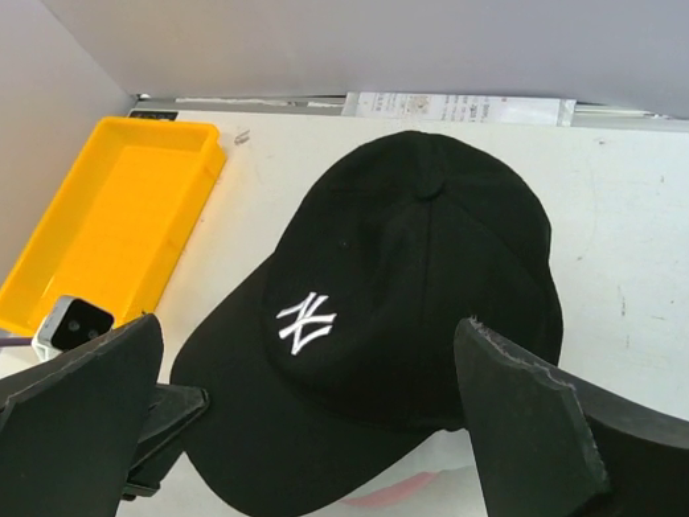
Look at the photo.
What's the distance to the surface at (124, 337) from the camera position?
0.122 metres
Estimate the extra distance from the camera to the surface at (39, 189) compared with the surface at (615, 49).
0.245 metres
Depth check: is the surface at (370, 448) in front of the surface at (480, 12) from the camera's point of view? Return a boolean.
true
From the camera's viewpoint, is the surface at (164, 218) closer in than the surface at (657, 35)? Return a boolean.
false
How far do you reckon the surface at (480, 12) is from the surface at (39, 189)?
0.729 metres
